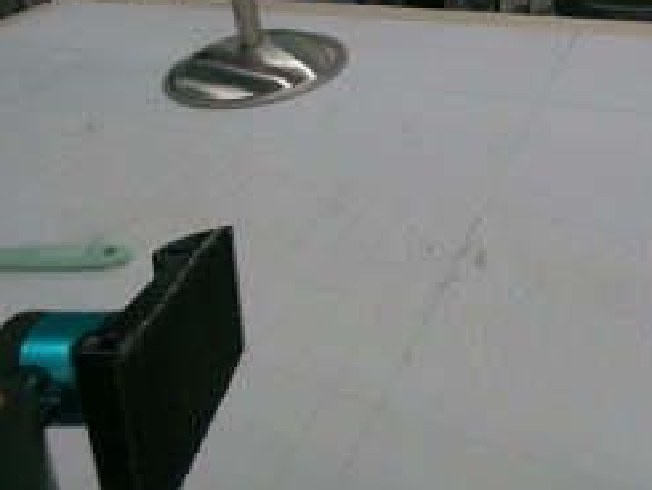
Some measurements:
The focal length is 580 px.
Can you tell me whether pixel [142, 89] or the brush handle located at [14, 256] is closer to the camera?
brush handle located at [14, 256]
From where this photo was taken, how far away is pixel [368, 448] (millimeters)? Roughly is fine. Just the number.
197
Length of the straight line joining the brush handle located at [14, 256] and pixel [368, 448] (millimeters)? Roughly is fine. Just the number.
215
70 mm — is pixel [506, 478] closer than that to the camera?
no
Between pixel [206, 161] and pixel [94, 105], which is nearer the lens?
pixel [206, 161]
